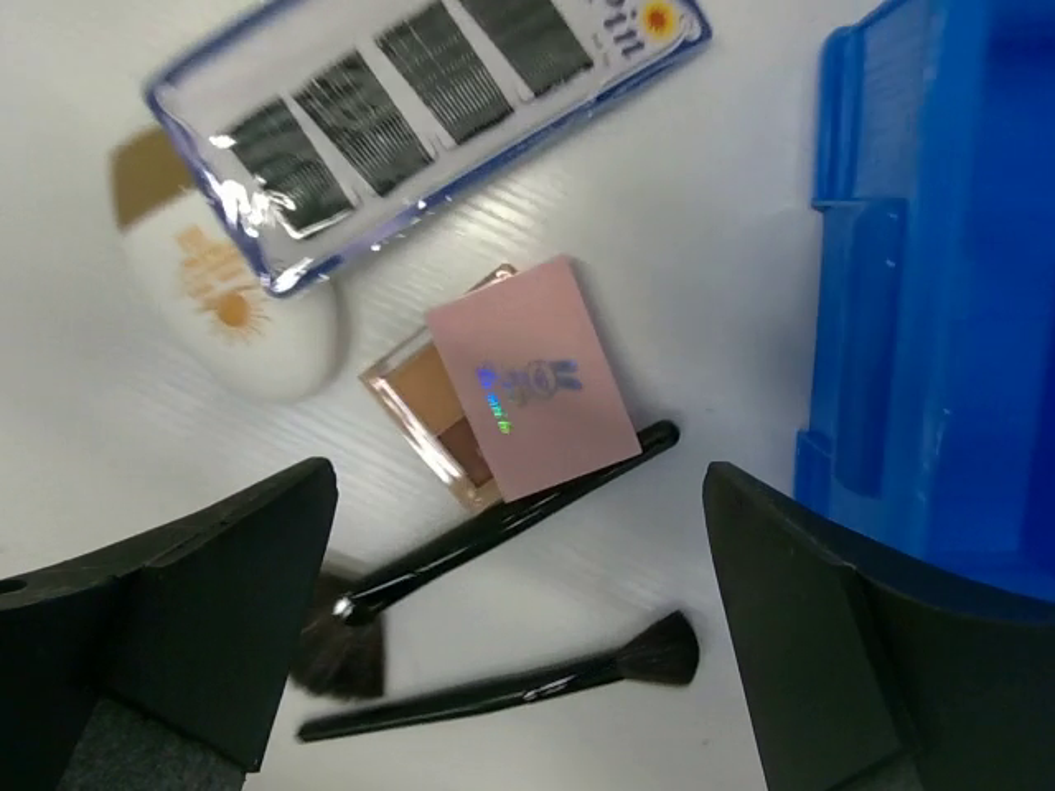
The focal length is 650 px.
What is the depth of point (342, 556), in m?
0.26
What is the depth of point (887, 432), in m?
0.16
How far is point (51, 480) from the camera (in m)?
0.26
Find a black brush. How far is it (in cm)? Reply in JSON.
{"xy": [661, 655], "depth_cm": 25.5}
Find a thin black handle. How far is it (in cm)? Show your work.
Location: (584, 674)
Edges: (301, 739), (618, 667)
Span in pixels = √((618 − 301)² + (739 − 667)²) = 325 px
Actual span ≈ 14.0 cm
Depth = focal length × actual span ÷ span in pixels = 650 × 14.0 ÷ 325 = 28.0 cm
